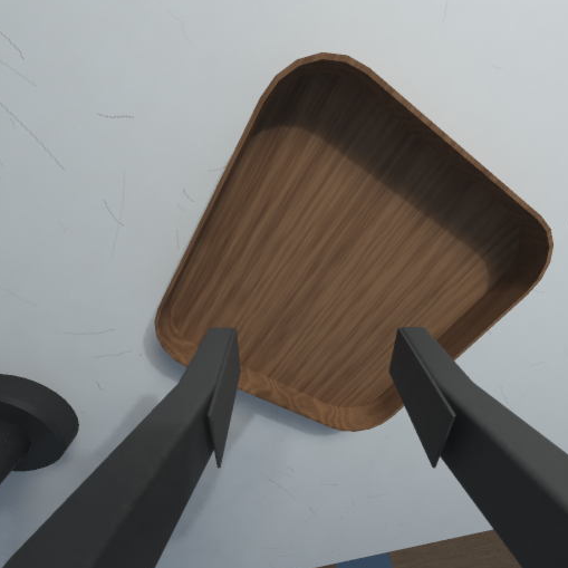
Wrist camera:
[INFO] 3D distance between the tray at (347, 246) and the spot at pixel (51, 126): 17 cm
[INFO] camera range to the tray at (347, 246): 17 cm
[INFO] closest to lens, the spot at pixel (470, 257) or the spot at pixel (296, 485): the spot at pixel (470, 257)
